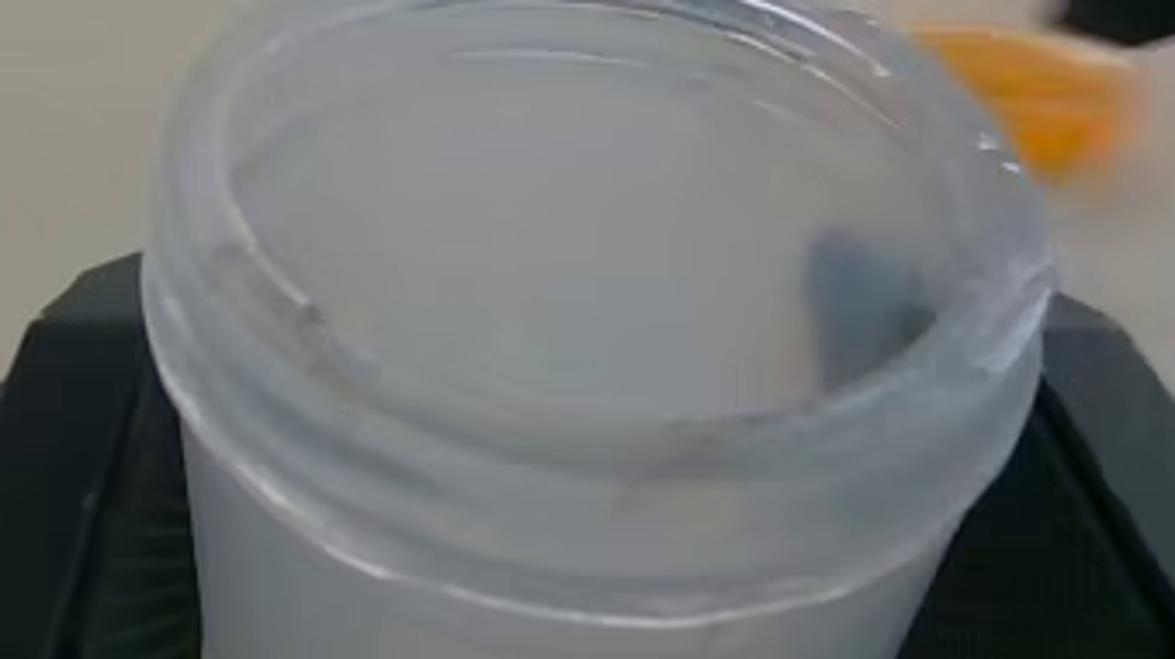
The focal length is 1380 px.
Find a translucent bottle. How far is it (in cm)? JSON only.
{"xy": [601, 601], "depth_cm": 5.9}
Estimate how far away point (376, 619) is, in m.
0.063
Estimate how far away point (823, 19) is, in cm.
8.1
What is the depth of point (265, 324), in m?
0.062
